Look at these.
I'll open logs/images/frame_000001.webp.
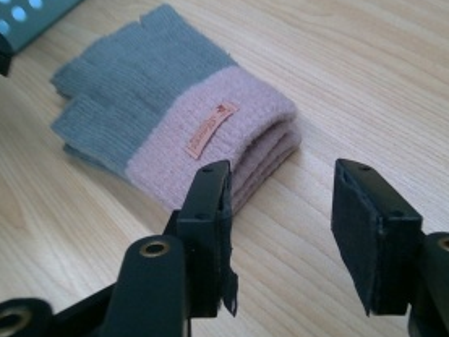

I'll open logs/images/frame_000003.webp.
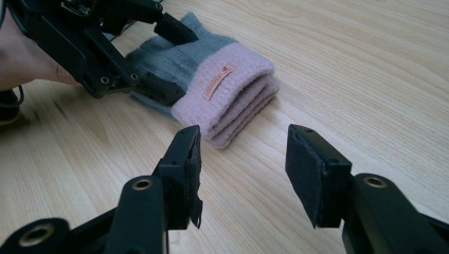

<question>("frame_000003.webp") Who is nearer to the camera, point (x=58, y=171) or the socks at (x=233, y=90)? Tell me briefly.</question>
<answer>The socks at (x=233, y=90) is nearer.</answer>
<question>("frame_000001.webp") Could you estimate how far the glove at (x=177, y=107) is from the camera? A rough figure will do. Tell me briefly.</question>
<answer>Its depth is about 18 cm.</answer>
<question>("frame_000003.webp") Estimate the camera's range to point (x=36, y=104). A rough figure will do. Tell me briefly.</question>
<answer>Maybe 27 cm.</answer>
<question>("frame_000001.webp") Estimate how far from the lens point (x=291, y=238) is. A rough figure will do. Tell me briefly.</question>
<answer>18 cm.</answer>
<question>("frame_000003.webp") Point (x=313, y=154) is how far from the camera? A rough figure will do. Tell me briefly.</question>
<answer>The camera is 8 cm from point (x=313, y=154).</answer>
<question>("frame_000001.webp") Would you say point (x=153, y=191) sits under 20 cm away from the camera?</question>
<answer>yes</answer>
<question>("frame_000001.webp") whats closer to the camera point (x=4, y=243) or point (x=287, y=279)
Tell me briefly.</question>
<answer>It looks like point (x=287, y=279) is nearer.</answer>
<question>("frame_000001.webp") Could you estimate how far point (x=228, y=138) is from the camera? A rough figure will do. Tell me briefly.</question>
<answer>I'd estimate 16 cm.</answer>
